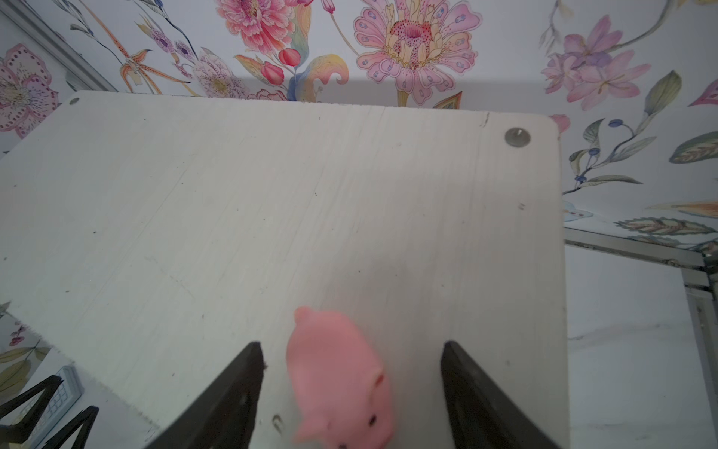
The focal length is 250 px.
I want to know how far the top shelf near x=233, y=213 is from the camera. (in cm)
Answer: Close to 16.1 centimeters.
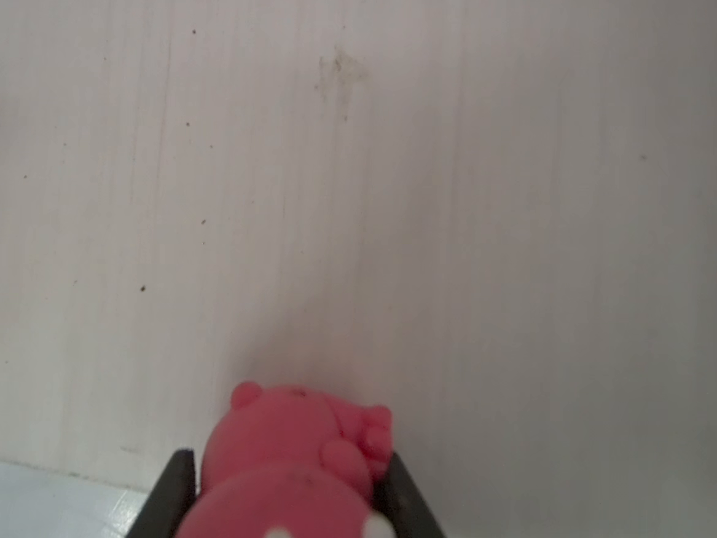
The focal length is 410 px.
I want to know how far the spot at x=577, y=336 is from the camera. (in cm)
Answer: Close to 10.5 centimeters.
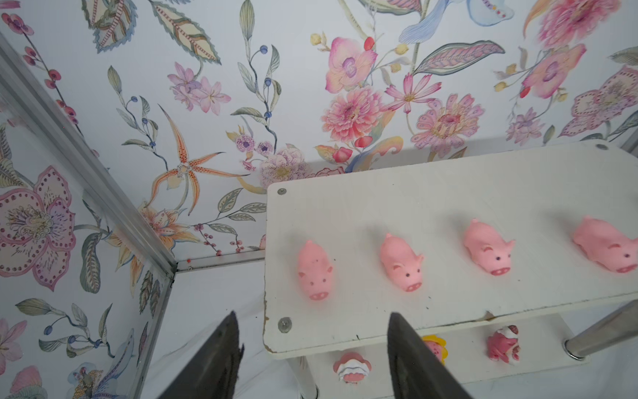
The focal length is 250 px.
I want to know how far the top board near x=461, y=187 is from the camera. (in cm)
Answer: Close to 31.7 centimeters.
